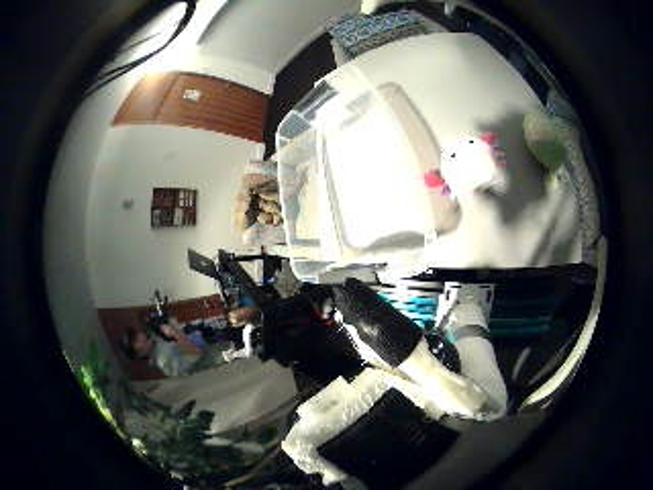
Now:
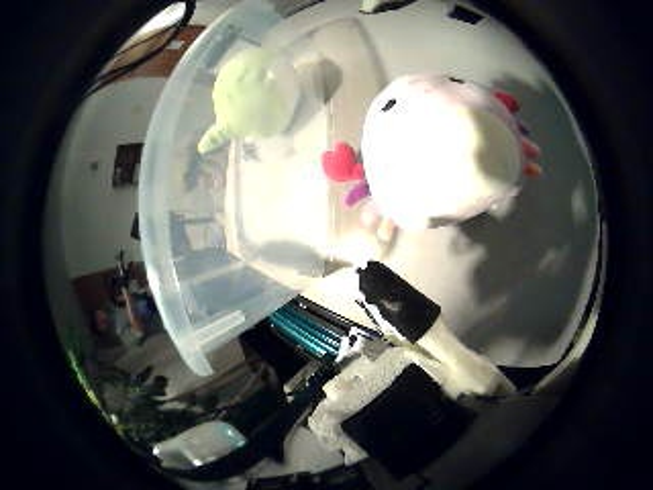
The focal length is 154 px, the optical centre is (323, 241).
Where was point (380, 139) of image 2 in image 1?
[454, 166]
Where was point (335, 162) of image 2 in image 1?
[432, 177]
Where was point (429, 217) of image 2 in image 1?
[475, 187]
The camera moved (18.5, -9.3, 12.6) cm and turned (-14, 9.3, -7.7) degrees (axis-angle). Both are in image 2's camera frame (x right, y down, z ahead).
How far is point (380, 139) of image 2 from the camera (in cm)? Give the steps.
In image 1: (454, 166)
Lens distortion: too large to triangulate
Depth by eye ≈ 7.9 cm
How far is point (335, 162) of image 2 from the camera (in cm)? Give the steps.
In image 1: (432, 177)
Lens distortion: too large to triangulate
Depth by eye ≈ 12.5 cm
